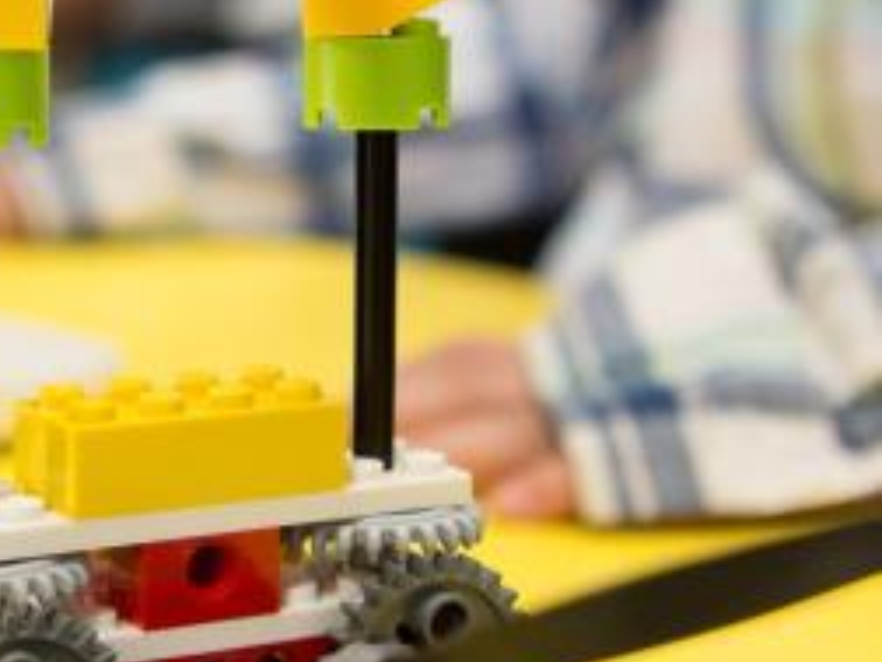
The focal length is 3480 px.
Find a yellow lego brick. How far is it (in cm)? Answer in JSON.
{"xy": [180, 443], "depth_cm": 32.9}
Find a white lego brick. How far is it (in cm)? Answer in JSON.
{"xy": [50, 530], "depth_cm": 32.5}
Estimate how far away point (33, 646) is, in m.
0.32
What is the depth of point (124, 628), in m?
0.33
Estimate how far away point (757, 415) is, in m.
0.48
